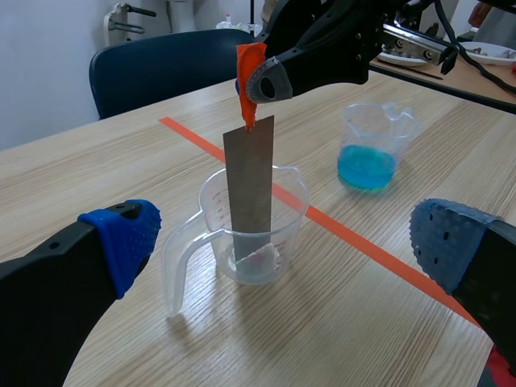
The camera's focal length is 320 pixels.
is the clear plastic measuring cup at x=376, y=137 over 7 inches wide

nope

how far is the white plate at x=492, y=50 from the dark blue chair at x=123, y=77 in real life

40.3 inches

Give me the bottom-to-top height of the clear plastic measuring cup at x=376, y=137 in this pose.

3.3 inches

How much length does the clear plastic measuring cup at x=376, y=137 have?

4.6 inches

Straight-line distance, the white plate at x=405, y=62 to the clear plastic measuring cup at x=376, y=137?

22.9 inches

